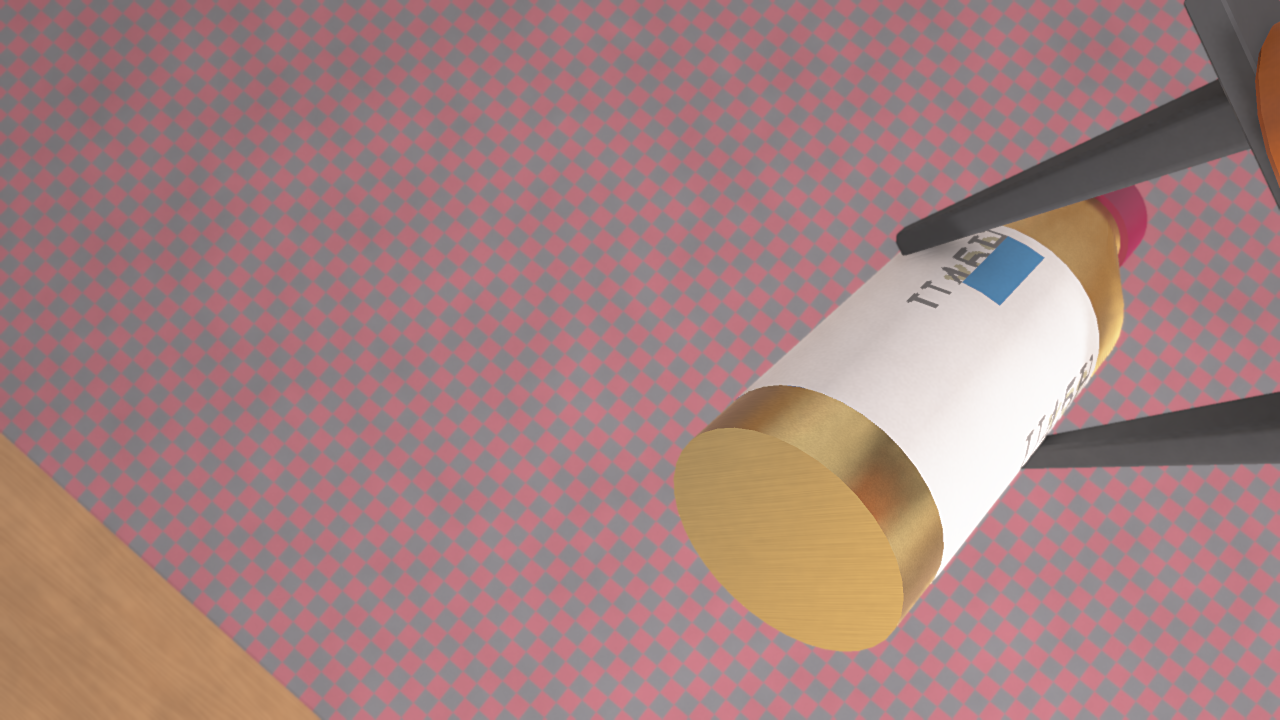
the bottle seen at column 904, row 421 distance from viewpoint: 208mm
foreground pick, the spot at pixel column 611, row 466 vs the spot at pixel column 1173, row 137: the spot at pixel column 1173, row 137
depth of the spot at pixel column 481, row 188: 599mm
point-to-point distance the bottle seen at column 904, row 421–the spot at pixel column 233, row 511: 451mm
depth at the spot at pixel column 946, row 276: 238mm
